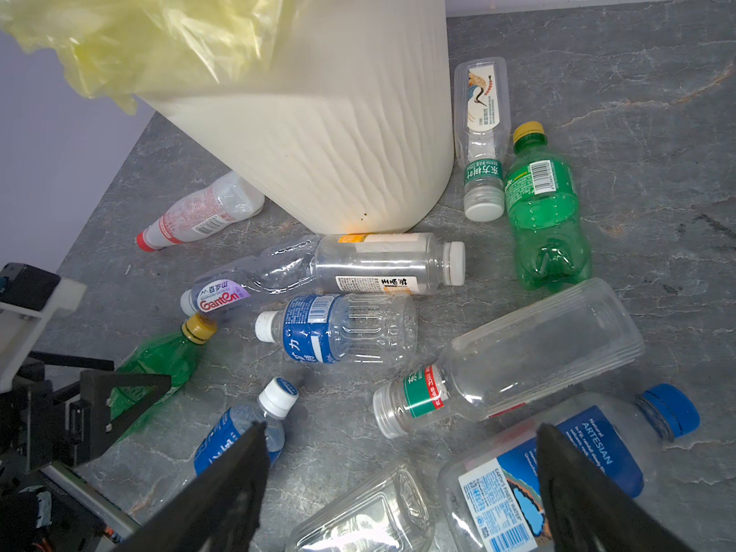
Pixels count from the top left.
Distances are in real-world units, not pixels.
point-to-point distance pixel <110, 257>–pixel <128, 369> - 26.9cm.
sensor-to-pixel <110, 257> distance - 54.2cm.
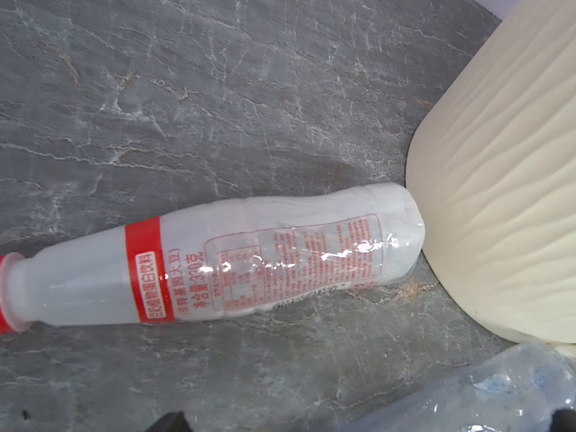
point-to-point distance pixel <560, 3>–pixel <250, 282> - 18.8cm.
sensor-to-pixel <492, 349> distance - 25.0cm.
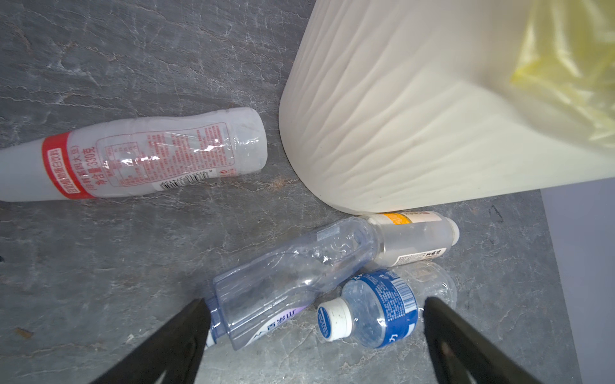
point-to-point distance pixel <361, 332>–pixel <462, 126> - 18.4cm.
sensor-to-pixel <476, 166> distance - 12.1cm.
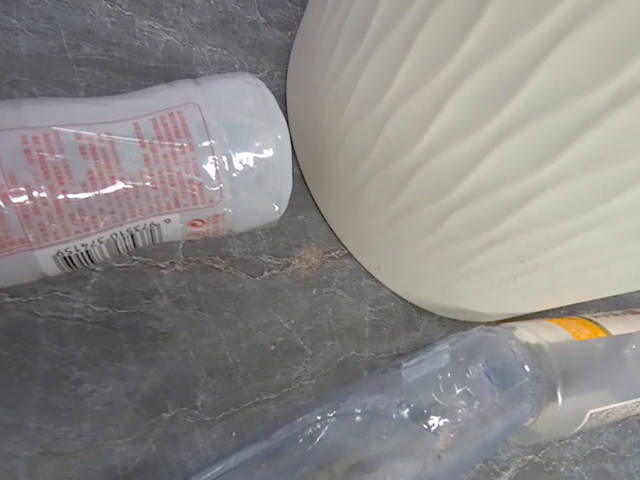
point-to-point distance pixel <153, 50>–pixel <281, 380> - 16.1cm.
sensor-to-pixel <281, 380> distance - 21.7cm.
